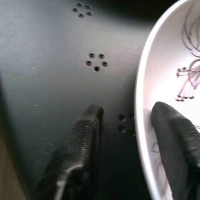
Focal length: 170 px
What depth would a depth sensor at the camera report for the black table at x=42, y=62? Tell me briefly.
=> It's about 12.3 centimeters away.
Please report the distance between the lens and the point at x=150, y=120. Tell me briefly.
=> That's 10.6 centimeters.
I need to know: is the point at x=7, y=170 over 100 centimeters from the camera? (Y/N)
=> N.
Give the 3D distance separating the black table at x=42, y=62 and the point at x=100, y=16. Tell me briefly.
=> It's about 6.6 centimeters.
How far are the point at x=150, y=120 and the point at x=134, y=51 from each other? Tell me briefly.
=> Roughly 5.8 centimeters.
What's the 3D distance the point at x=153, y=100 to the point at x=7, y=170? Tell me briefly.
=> The distance is about 71.9 centimeters.
